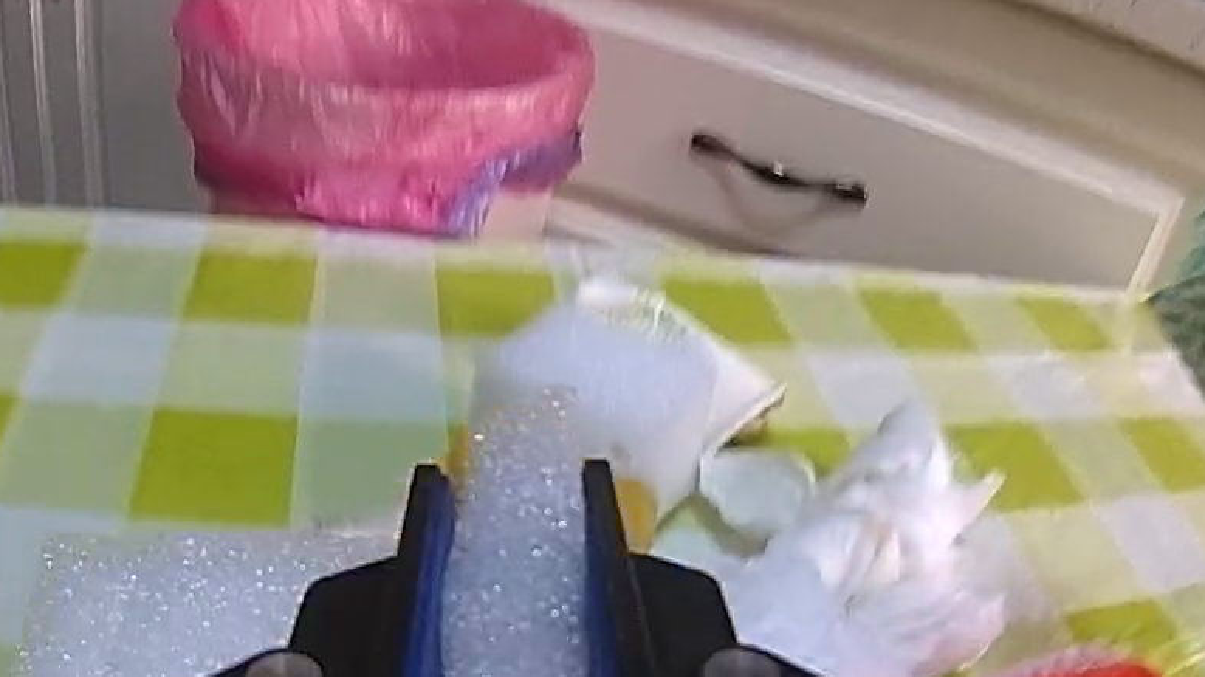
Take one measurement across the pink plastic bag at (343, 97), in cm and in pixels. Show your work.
Real size ≈ 22.0 cm
Edges: (180, 80), (579, 122)
Apparent size = √((579 - 180)² + (122 - 80)²) = 401 px
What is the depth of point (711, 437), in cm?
33.2
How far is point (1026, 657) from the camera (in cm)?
28.9
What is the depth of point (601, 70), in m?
0.678
